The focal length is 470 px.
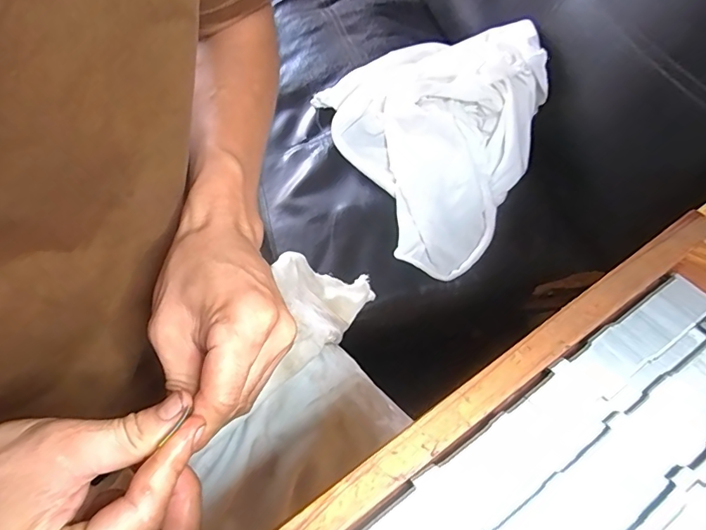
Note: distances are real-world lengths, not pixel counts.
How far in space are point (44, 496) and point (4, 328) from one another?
5.23 inches

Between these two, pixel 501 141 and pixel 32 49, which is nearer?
pixel 32 49

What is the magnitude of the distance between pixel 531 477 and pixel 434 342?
0.521 m

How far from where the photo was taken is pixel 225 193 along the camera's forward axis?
0.289 m

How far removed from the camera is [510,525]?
16.7cm

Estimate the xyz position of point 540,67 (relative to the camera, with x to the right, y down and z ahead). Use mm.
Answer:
(279, -300, 766)

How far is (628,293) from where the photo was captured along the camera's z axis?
19.5 centimetres

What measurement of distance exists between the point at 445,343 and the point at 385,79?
461 millimetres

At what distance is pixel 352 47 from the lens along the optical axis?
948 mm

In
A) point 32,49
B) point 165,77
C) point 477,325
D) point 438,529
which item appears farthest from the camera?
point 477,325

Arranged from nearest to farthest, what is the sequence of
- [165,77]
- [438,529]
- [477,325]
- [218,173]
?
[438,529], [165,77], [218,173], [477,325]

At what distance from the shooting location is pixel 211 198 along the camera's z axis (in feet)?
0.929

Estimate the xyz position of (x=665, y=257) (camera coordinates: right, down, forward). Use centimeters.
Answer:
(12.3, -0.3, 20.4)

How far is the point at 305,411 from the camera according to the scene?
0.430 metres

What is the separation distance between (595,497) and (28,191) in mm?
278

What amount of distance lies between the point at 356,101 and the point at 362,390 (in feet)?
1.783

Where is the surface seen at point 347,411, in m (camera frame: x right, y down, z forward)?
(-0.007, 0.140, 0.446)

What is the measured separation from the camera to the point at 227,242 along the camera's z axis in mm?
264

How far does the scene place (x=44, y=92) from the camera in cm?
20.0

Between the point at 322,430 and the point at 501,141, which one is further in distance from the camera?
the point at 501,141

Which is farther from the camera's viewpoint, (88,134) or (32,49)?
(88,134)

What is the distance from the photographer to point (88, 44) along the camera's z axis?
20.7 cm

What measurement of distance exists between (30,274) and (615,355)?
0.308 meters
